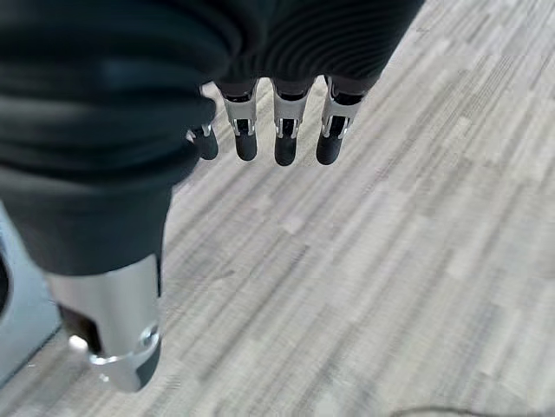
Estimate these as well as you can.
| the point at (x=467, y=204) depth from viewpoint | 27 in |
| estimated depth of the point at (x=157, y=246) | 3 in |
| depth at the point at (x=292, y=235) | 27 in |
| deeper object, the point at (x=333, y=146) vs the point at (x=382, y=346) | The point at (x=382, y=346) |
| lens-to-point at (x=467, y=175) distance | 28 in |
